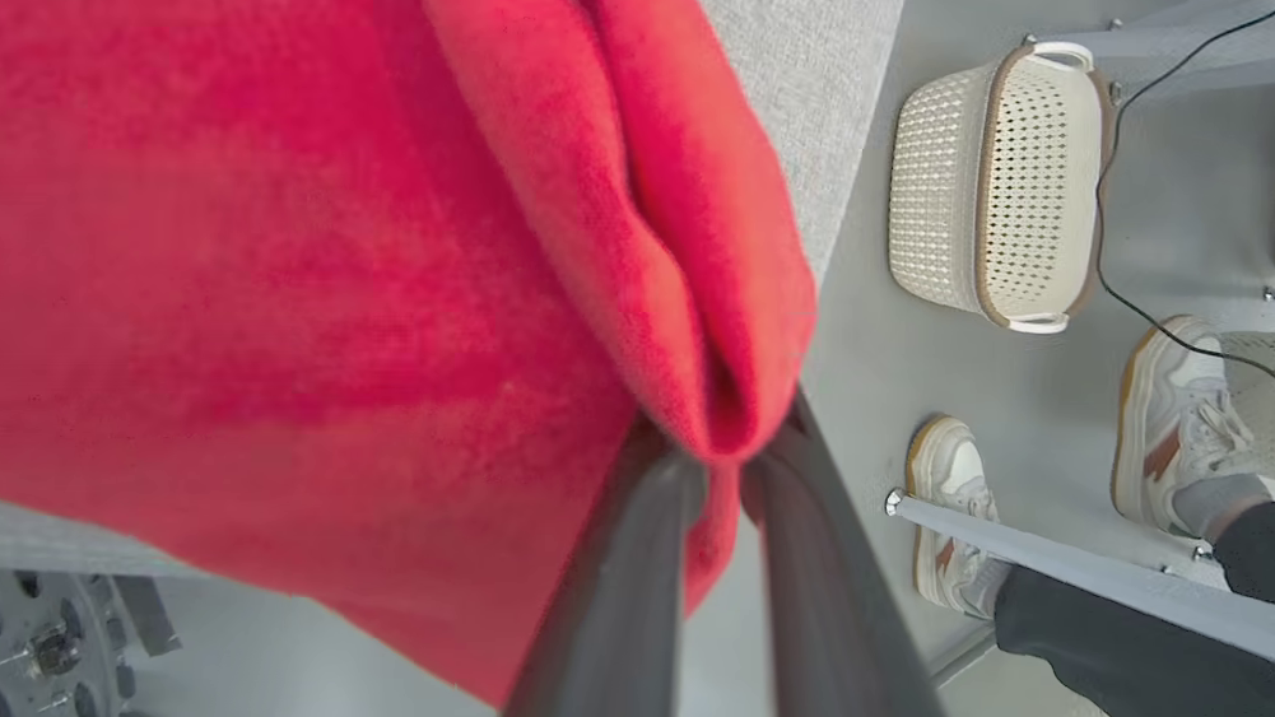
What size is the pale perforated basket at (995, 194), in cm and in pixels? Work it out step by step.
True span ≈ 32.3 cm
Endpoints: (984, 316), (1008, 56)
Span in the image = √((1008 − 984)² + (316 − 56)²) = 261 px
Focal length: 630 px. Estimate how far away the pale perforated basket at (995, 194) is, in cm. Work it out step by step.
Depth = focal length × true span ÷ span in the image = 630 × 32.3 ÷ 261 = 78.0 cm
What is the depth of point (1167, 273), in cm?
128.1
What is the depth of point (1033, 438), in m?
1.10
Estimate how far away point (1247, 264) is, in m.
1.45
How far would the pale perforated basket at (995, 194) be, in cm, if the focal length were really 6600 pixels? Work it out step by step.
Depth = focal length × true span ÷ span in the image = 6600 × 32.3 ÷ 261 = 816.8 cm
